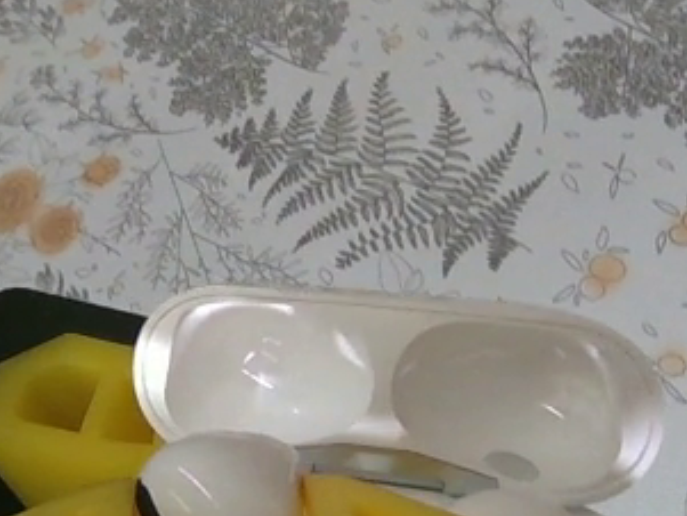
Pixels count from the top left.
Q1. So which is further, the point at <626, 156> or the point at <259, 455>?
A1. The point at <626, 156>.

Q2. quick q: the point at <519, 418> farther from cam than the point at <154, 286>? Yes or no?
A2. No.

Q3. How far away from the viewer does the point at <243, 450> sit?
A3. 88 mm.

